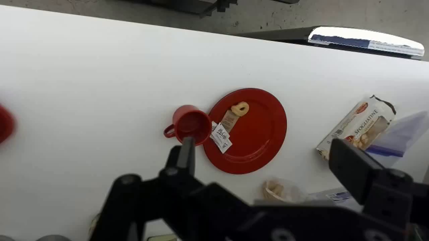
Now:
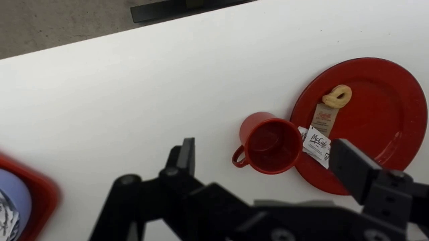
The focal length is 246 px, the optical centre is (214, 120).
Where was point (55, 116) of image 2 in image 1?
[30, 65]
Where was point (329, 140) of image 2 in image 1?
[229, 135]
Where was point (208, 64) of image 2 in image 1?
[164, 63]
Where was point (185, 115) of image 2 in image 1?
[138, 93]
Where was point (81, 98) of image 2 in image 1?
[58, 58]
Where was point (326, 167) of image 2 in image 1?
[222, 151]
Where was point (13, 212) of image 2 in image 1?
out of view
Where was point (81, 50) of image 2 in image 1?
[71, 22]
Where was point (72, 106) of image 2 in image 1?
[49, 62]
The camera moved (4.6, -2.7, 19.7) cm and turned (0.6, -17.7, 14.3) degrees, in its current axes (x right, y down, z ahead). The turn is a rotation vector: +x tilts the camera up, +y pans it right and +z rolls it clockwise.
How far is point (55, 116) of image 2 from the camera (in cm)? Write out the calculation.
Same point in image 1: (30, 65)
Lens distortion: small
Corrected for the turn = (30, 65) rotated by (-0.6, 17.7, -14.3) degrees = (123, 107)
Shift in x = 123 - 55 = 68 px
Pixels from centre = 123 - 214 = -91 px
Depth = (focal length * move right - pixels from centre * move ahead) / shift = (246 * 4.6 - (-91) * 19.7) / 68 = (1131.6 - (-1792.7)) / 68 = 2924.3 / 68 = 43.0 cm
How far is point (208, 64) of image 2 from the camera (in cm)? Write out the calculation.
Same point in image 1: (164, 63)
Lens distortion: small
Corrected for the turn = (164, 63) rotated by (-0.6, 17.7, -14.3) degrees = (228, 71)
Shift in x = 228 - 208 = 20 px
Pixels from centre = 228 - 214 = 14 px
Depth = (focal length * move right - pixels from centre * move ahead) / shift = (246 * 4.6 - 14 * 19.7) / 20 = (1131.6 - 275.8) / 20 = 855.8 / 20 = 42.8 cm
